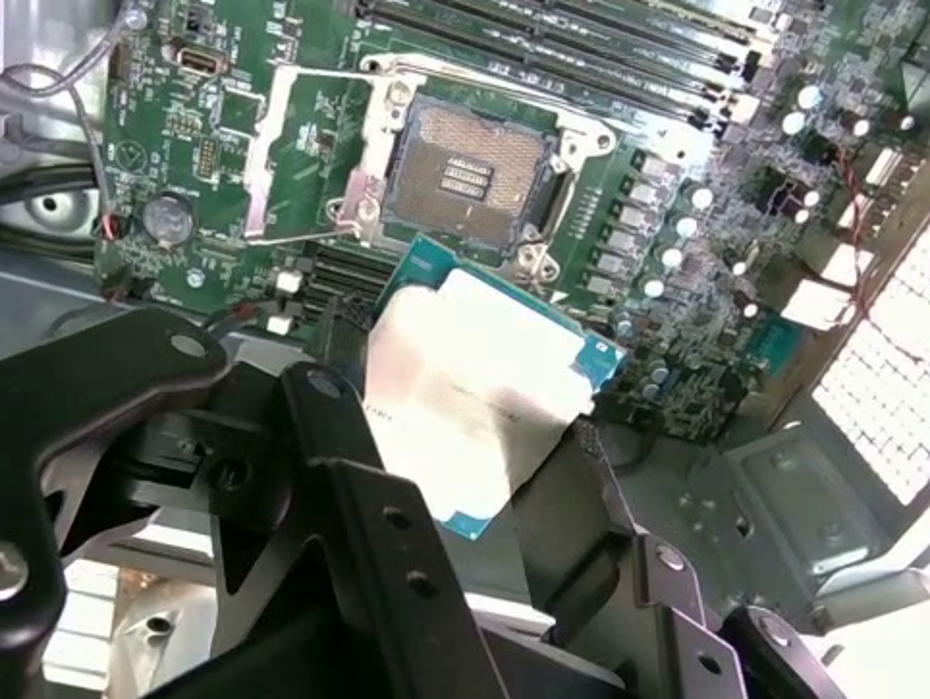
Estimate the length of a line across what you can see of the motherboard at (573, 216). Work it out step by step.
Physical size ≈ 30.9 cm
Endpoints: (114, 216), (884, 216)
Size in pixels = 884 - 114 = 770 px
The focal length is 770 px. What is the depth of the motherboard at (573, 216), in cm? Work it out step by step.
Depth = focal length · physical size / size in pixels = 770 · 30.9 / 770 = 30.9 cm
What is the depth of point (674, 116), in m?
0.293
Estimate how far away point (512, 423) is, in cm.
15.1
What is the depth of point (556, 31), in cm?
27.7
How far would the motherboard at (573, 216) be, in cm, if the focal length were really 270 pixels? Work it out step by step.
Depth = focal length · physical size / size in pixels = 270 · 30.9 / 770 = 10.8 cm
